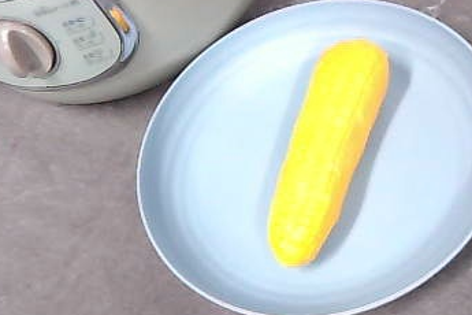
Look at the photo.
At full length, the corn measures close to 131 millimeters.
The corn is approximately 38 millimeters in width.
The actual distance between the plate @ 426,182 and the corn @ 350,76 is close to 69 millimeters.
